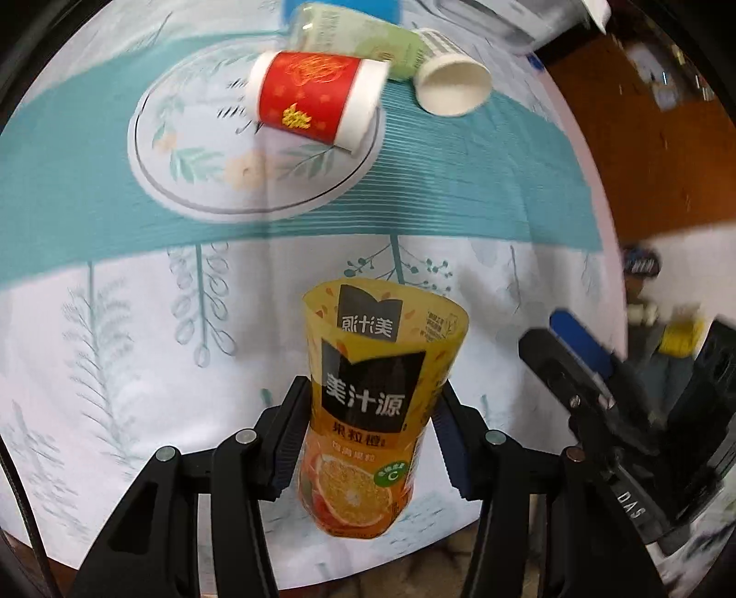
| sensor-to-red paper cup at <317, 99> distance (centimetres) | 12 |
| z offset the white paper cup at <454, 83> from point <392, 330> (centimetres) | 8 |
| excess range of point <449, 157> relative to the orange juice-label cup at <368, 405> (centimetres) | 13 |
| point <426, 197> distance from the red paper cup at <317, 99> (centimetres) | 11 |
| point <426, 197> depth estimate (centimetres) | 20 |
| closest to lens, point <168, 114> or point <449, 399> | point <449, 399> |
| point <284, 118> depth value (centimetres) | 13 |
